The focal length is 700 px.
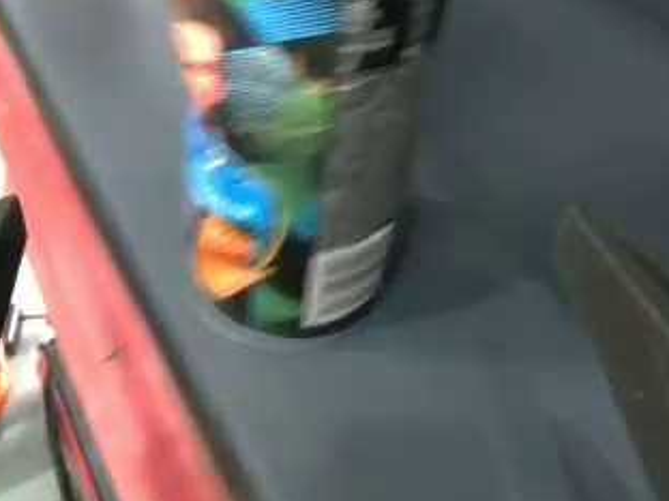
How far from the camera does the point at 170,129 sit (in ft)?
0.971

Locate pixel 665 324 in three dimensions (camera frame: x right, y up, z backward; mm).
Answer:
(43, -10, -98)

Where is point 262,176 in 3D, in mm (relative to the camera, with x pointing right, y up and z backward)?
(-19, 19, -179)

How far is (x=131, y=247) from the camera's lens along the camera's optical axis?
0.256 meters

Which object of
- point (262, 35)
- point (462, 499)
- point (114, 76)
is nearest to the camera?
point (262, 35)

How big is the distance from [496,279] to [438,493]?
8.3 centimetres

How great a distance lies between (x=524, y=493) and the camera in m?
0.211

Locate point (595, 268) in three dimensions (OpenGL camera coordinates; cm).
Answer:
(4.0, -0.3, -11.5)

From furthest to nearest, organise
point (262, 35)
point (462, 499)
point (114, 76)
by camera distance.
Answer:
1. point (114, 76)
2. point (462, 499)
3. point (262, 35)

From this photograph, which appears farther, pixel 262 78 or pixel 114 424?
pixel 114 424

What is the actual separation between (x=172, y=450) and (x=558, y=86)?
0.779ft

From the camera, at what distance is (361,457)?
8.45 inches

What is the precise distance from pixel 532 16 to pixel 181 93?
0.612 ft

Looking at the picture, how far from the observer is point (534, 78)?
33.8cm

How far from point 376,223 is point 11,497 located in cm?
118.3

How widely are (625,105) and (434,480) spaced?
201 millimetres

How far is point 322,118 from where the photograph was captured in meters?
0.163

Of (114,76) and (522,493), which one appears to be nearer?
(522,493)

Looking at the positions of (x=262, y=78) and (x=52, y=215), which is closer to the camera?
(x=262, y=78)

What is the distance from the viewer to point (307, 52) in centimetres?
15.1

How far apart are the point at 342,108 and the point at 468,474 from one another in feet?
0.387

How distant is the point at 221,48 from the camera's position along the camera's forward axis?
0.157 m

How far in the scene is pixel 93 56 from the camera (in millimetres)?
326
